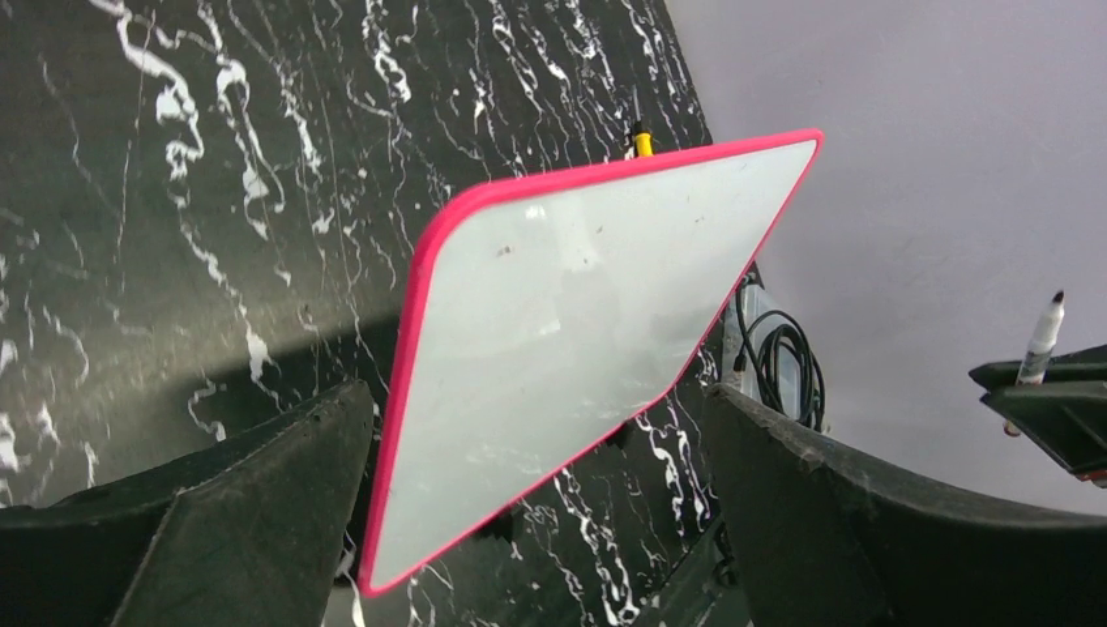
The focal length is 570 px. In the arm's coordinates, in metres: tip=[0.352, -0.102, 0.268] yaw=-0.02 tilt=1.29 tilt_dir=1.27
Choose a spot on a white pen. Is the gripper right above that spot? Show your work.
White pen: at (1043, 340)
Going straight down, the gripper lands at: (234, 443)
Gap right in the picture ≈ 0.298 m
Gap up in the picture ≈ 0.053 m
Picture right, in the arm's axes = (cos(yaw), sin(yaw)) = (cos(-0.02), sin(-0.02)) = (1.000, -0.020)
Picture up, in the arm's axes = (-sin(yaw), cos(yaw)) = (0.020, 1.000)
Move = gap right × picture right + gap up × picture up = 0.298 × (1.000, -0.020) + 0.053 × (0.020, 1.000) = (0.299, 0.047) m
Goal = tip + move = (0.352, -0.102) + (0.299, 0.047) = (0.651, -0.055) m
Distance to move = √(0.299² + 0.047²) = 0.303 m
Lined up (within 0.02 m)? 0.303 ≥ 0.02, so no
